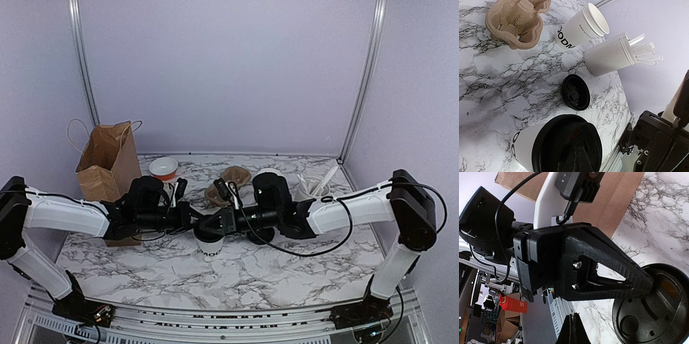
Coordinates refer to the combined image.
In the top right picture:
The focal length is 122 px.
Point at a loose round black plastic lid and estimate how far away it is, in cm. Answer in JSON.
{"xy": [576, 92], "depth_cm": 30.9}
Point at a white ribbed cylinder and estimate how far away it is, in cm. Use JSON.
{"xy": [608, 57], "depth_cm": 34.5}
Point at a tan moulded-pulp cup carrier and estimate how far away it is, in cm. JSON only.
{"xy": [516, 21], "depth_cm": 20.1}
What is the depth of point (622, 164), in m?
0.431
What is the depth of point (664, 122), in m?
0.113
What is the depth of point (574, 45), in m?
0.302
